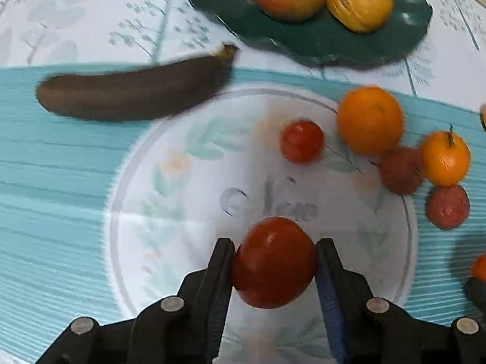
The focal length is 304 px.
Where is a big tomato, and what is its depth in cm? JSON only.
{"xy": [274, 261], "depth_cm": 10.3}
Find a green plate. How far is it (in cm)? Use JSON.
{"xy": [394, 34], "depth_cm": 22.6}
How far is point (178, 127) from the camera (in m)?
0.191
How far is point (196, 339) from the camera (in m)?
0.066
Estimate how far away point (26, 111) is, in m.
0.178
